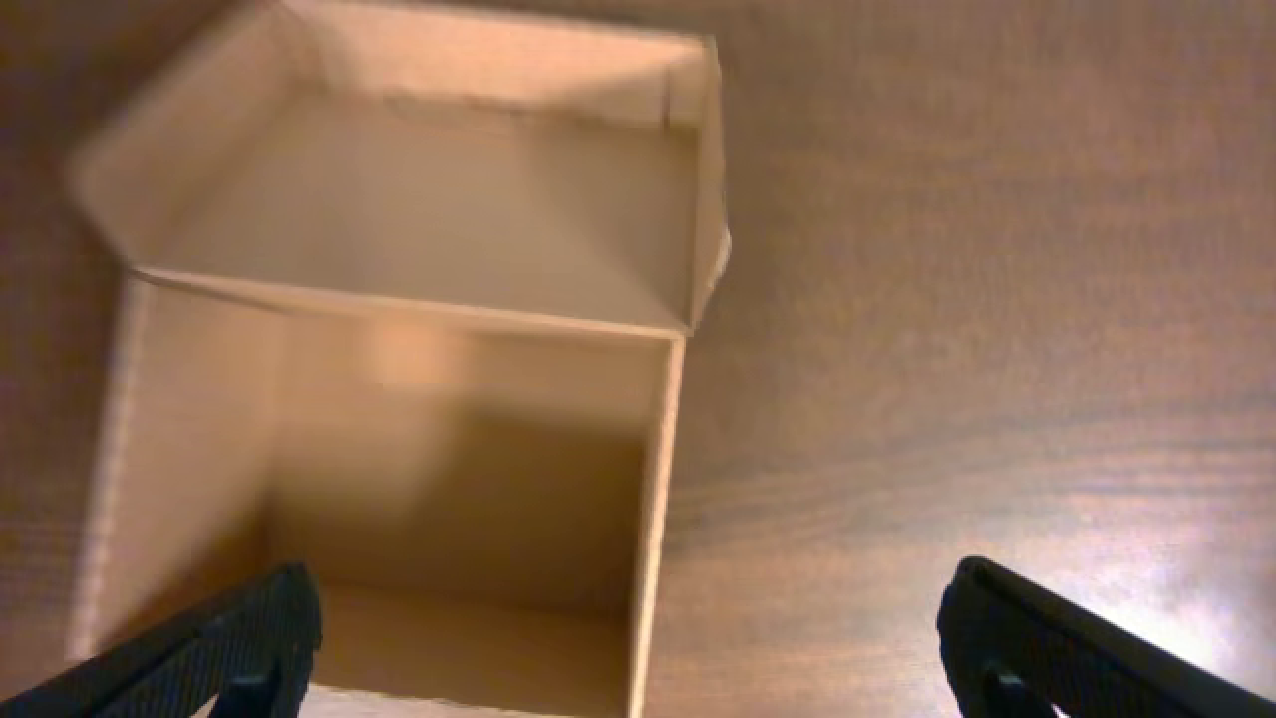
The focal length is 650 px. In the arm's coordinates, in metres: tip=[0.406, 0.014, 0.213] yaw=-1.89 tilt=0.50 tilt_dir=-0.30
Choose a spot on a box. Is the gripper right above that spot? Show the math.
Box: pixel (401, 188)
Spot straight below the gripper: (642, 450)
Offset right in the picture ≈ -0.098 m
Offset up in the picture ≈ 0.110 m
Picture right, in the arm's axes = (cos(yaw), sin(yaw)) = (cos(-1.89), sin(-1.89)) = (-0.314, -0.949)
Picture up, in the arm's axes = (-sin(yaw), cos(yaw)) = (0.949, -0.314)
Move = offset right × picture right + offset up × picture up = -0.098 × (-0.314, -0.949) + 0.110 × (0.949, -0.314) = (0.135, 0.058) m
New position = tip + move = (0.406, 0.014) + (0.135, 0.058) = (0.541, 0.072) m
Distance to move = √(0.135² + 0.058²) = 0.147 m
Lined up (within 0.02 m)? 0.147 ≥ 0.02, so no
